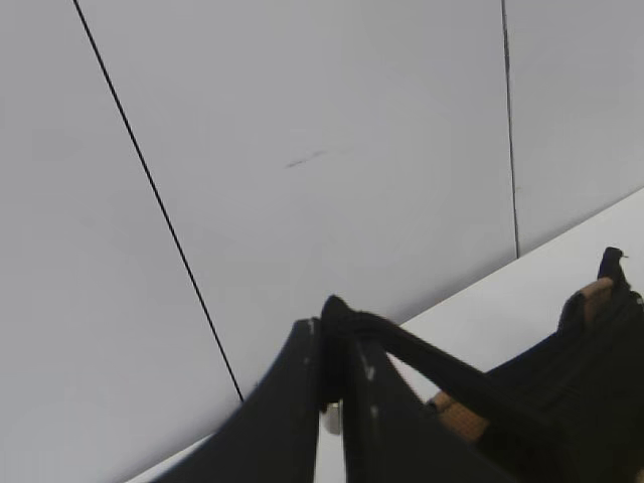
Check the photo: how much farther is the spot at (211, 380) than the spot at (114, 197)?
11.2 cm
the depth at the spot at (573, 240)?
69.4 cm
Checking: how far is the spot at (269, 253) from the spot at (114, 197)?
16.1 cm
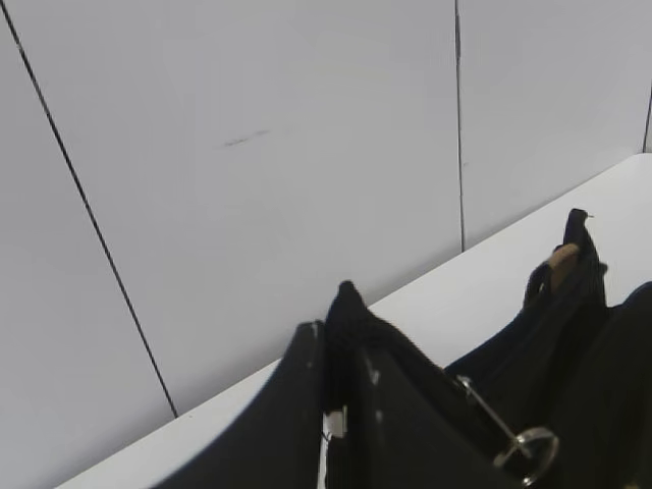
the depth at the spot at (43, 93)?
36.3 cm
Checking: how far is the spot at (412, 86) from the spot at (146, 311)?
35.9 cm
